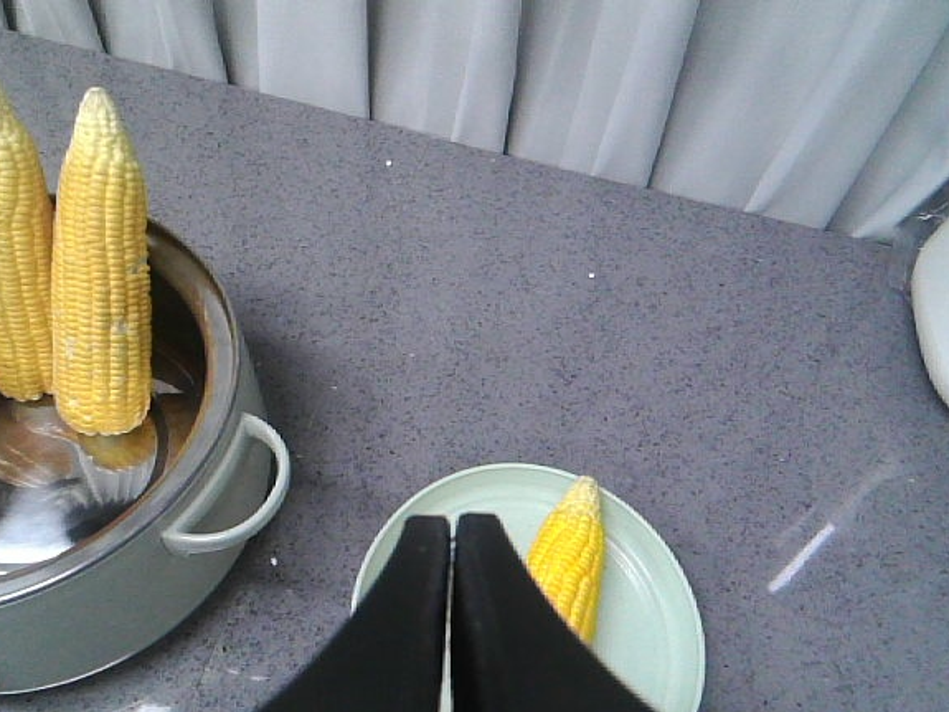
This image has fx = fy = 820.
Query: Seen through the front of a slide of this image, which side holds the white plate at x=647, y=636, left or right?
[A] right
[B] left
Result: A
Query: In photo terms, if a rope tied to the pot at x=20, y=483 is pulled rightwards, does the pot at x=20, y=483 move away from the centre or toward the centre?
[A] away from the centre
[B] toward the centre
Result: B
